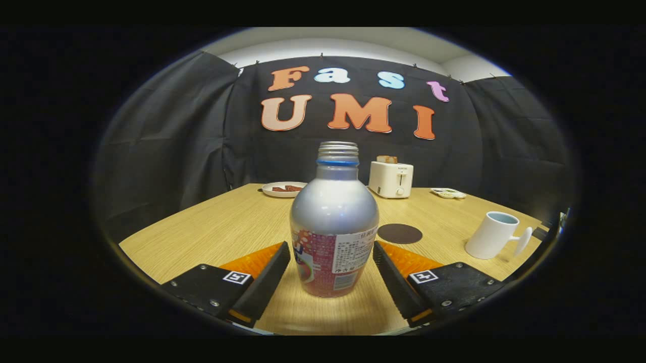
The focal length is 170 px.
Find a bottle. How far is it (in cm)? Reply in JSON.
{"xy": [335, 212], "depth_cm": 10.1}
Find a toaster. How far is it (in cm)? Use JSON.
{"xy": [391, 175], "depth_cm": 52.1}
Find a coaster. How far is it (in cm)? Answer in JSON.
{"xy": [397, 233], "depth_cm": 28.7}
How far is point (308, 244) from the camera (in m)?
0.109
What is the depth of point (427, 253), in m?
0.210
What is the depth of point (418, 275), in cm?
7.1
